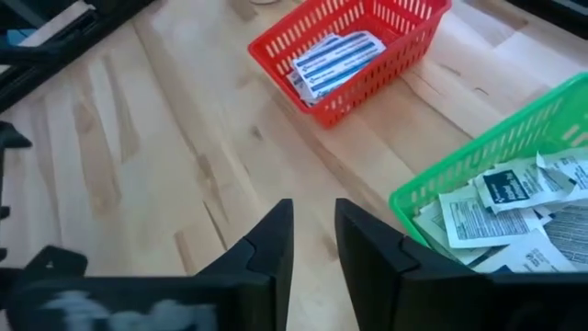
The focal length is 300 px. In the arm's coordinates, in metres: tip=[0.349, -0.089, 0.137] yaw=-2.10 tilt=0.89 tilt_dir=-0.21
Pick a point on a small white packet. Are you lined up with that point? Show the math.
Small white packet: at (531, 256)
Where the gripper would land if lowered straight down: (374, 269)
Gap right in the image ≈ 0.091 m
Gap up in the image ≈ -0.003 m
Image right, in the arm's axes = (cos(yaw), sin(yaw)) = (cos(-2.10), sin(-2.10)) = (-0.505, -0.863)
Image up, in the arm's axes = (-sin(yaw), cos(yaw)) = (0.863, -0.505)
Move = gap right · image right + gap up · image up = 0.091 · (-0.505, -0.863) + (-0.003) · (0.863, -0.505) = (-0.049, -0.077) m
Target = tip + move = (0.349, -0.089) + (-0.049, -0.077) = (0.300, -0.166) m
Distance to move = √((-0.049)² + (-0.077)²) = 0.091 m
Lined up (within 0.02 m)? 0.091 ≥ 0.02, so no
